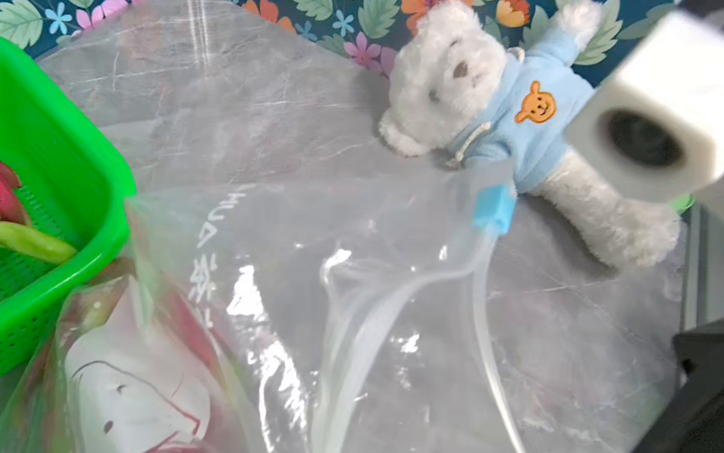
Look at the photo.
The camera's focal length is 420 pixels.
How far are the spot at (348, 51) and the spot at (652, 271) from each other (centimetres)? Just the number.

47.6

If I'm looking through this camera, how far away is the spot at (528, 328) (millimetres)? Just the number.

381

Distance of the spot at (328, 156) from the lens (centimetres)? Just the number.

45.9

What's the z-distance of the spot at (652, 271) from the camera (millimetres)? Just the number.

450

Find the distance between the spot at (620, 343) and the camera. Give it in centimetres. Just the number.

39.2

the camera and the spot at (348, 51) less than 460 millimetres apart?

no

